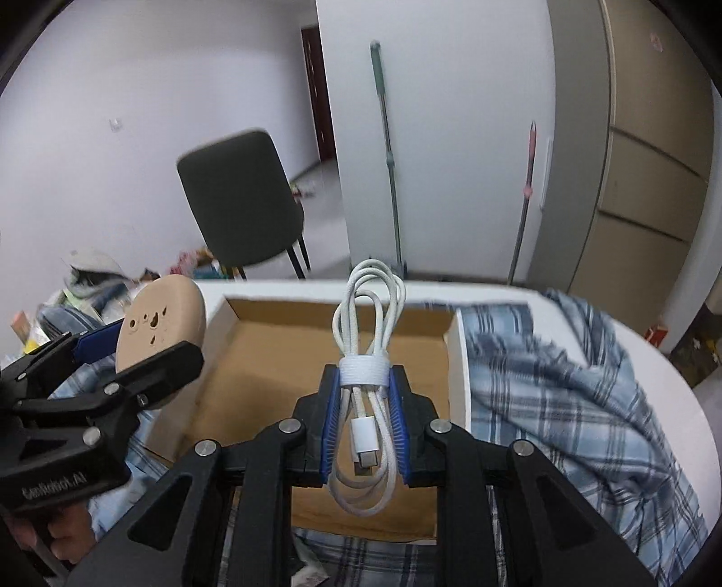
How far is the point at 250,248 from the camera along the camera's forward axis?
1.020m

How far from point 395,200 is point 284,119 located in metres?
2.486

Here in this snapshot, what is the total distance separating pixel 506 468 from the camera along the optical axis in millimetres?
61

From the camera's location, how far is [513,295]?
30.6 cm

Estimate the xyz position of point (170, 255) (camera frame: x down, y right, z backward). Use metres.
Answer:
(-0.326, -1.347, -1.624)

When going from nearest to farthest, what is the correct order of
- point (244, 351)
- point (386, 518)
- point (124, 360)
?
point (124, 360) < point (386, 518) < point (244, 351)

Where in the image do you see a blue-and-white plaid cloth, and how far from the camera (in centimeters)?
(564,397), 16.8 centimeters

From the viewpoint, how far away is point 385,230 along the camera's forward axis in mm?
1342

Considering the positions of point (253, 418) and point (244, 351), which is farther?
point (244, 351)

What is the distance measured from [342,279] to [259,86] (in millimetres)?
2346

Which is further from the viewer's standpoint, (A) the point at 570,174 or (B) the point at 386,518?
(A) the point at 570,174

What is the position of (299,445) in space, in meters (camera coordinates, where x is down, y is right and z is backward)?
(0.043, -0.018, -0.073)

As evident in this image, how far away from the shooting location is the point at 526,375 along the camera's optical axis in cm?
20.5

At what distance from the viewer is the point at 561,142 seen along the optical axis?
2.364ft

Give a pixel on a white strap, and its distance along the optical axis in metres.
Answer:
[365, 361], 0.114 metres

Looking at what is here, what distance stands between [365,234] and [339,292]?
1.108 m

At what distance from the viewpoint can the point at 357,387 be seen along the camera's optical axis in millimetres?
110

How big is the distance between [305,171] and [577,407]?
3842mm

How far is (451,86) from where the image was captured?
80.1 cm
